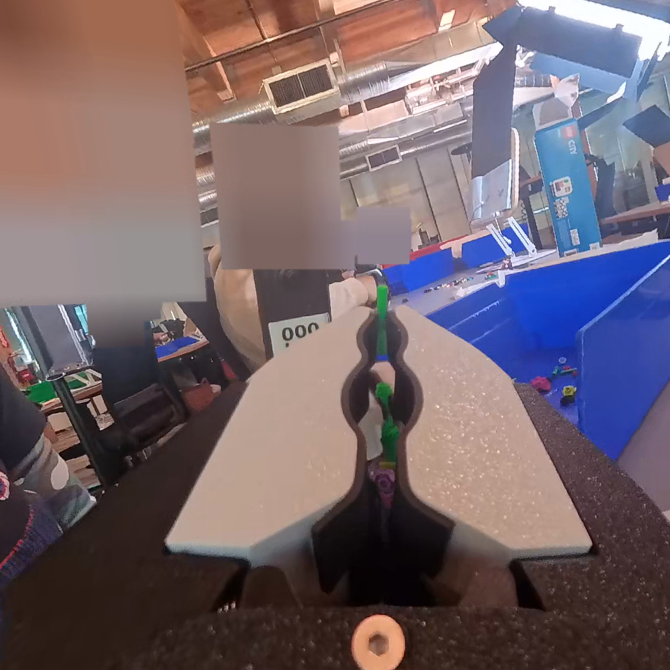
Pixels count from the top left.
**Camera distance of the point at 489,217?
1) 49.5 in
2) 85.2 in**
1) 49.5 in

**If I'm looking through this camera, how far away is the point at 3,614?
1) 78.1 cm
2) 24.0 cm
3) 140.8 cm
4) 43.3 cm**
2) 24.0 cm

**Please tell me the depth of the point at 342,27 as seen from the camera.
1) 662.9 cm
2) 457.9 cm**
2) 457.9 cm

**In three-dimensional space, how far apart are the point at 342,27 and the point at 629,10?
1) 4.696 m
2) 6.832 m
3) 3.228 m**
1) 4.696 m

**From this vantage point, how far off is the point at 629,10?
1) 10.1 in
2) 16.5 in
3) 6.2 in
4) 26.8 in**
4) 26.8 in

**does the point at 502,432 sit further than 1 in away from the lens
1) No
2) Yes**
2) Yes

